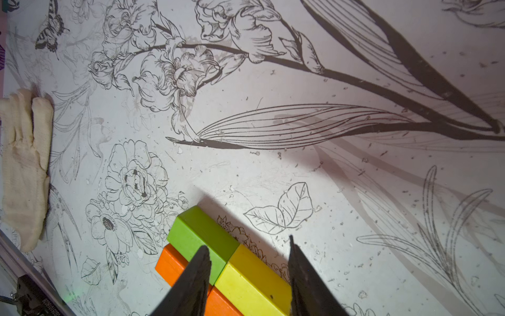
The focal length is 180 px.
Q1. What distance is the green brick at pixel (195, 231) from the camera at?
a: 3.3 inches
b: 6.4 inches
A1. b

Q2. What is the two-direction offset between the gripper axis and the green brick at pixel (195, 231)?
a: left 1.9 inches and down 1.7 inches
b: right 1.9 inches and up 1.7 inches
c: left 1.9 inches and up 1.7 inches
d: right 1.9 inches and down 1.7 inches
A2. a

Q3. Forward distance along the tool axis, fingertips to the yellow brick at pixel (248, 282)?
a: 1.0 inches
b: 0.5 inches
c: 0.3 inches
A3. a

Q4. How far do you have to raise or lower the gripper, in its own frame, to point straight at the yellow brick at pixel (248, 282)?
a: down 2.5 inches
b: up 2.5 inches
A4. a

